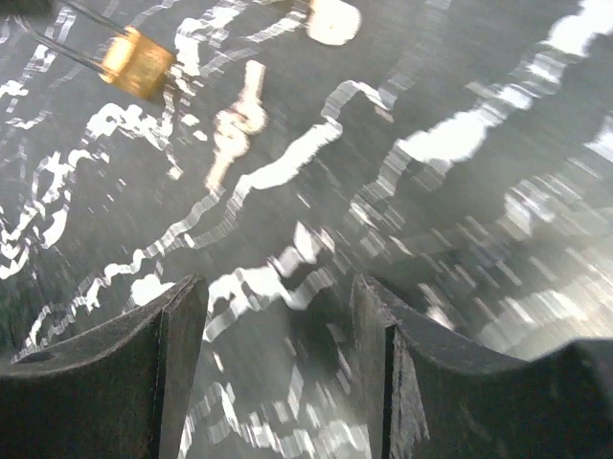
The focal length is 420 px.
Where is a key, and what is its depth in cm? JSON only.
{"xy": [249, 109], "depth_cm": 19.8}
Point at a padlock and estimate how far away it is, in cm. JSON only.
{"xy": [136, 62], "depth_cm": 20.7}
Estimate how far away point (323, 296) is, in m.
0.173
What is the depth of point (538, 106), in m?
0.143
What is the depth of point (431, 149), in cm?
15.8
